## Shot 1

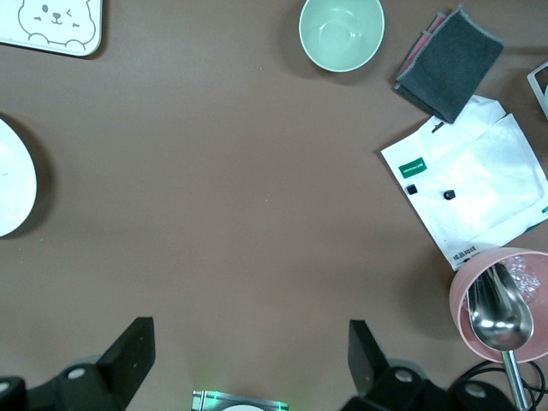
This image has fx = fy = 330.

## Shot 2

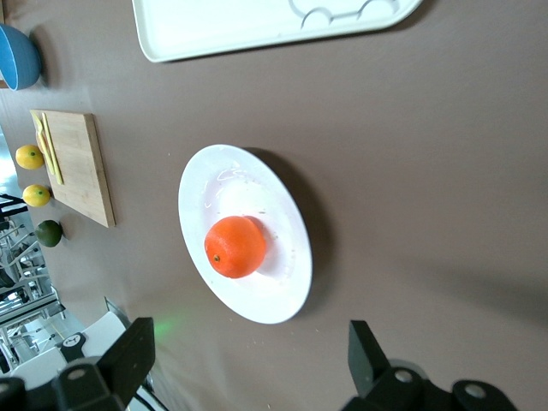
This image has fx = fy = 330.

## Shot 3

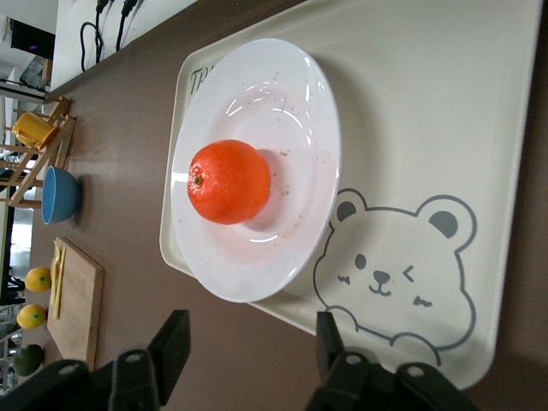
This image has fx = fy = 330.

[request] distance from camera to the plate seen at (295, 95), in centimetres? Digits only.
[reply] 27.4
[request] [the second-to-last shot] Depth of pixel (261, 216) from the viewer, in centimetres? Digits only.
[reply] 39.3
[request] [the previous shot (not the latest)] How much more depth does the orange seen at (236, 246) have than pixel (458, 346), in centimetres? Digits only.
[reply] 8.2
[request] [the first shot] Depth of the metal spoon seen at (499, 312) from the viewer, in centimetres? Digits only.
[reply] 54.0
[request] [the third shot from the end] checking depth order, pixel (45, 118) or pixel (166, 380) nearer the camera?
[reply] pixel (45, 118)
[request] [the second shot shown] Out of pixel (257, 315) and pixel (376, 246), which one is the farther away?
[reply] pixel (257, 315)
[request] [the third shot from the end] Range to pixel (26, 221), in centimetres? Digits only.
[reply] 58.2
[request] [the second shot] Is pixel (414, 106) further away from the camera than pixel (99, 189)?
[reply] no
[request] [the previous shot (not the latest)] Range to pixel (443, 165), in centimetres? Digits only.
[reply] 25.3
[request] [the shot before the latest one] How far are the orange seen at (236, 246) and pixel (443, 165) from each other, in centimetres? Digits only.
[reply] 22.0
